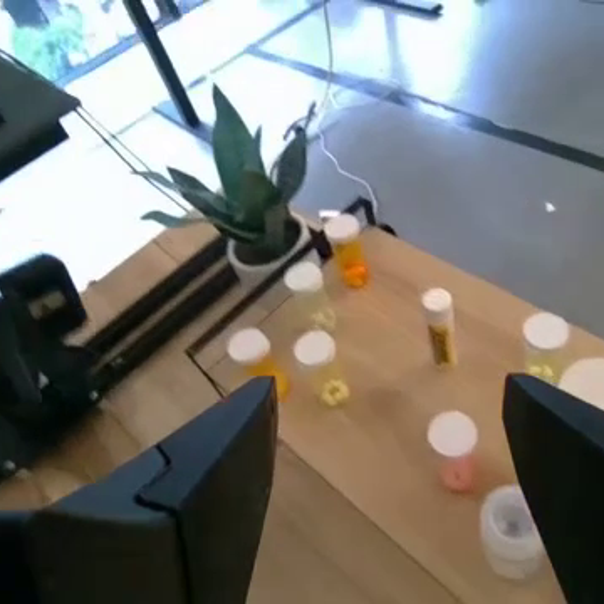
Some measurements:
gripper tip distance to the yellow bottle at pixel column 435, row 296 = 23.7 cm
tool tip to the round white cap at pixel column 603, row 383 = 22.1 cm
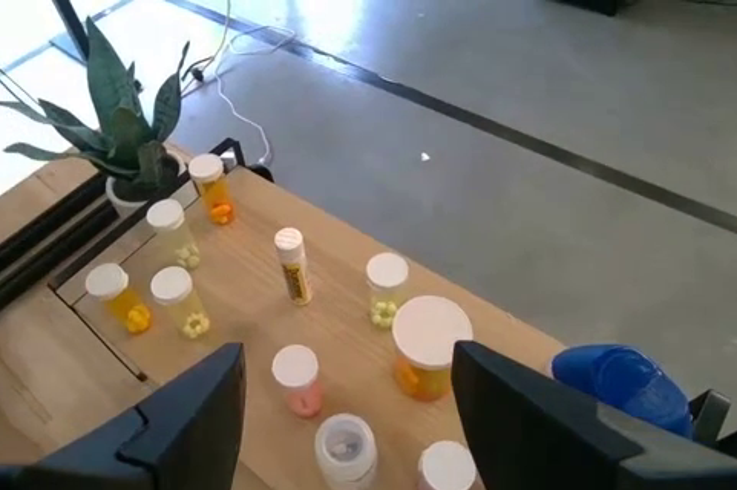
gripper tip distance to the round white cap at pixel column 172, row 285 = 24.4 cm
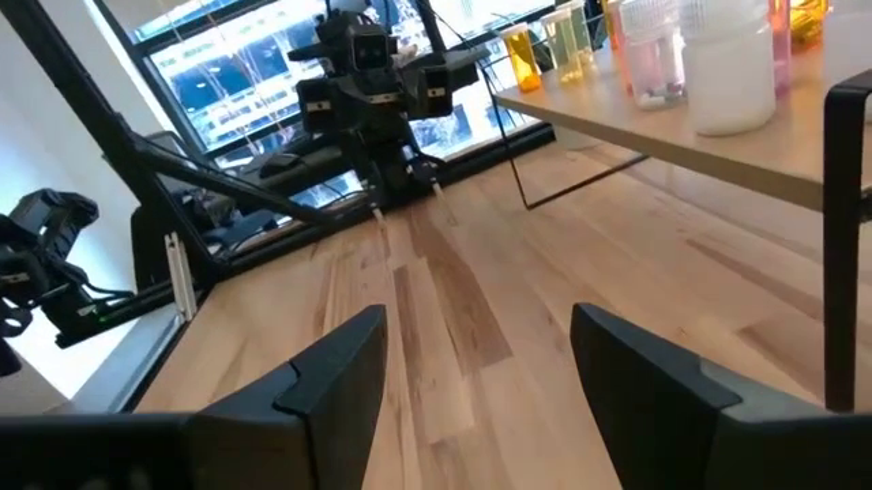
gripper tip distance to the yellow bottle at pixel column 515, row 34 = 40.8 cm
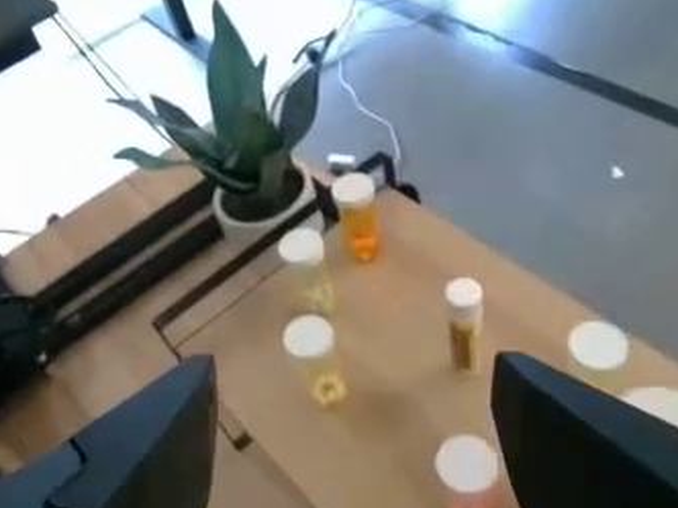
gripper tip distance to the round white cap at pixel column 464, row 458 = 20.0 cm
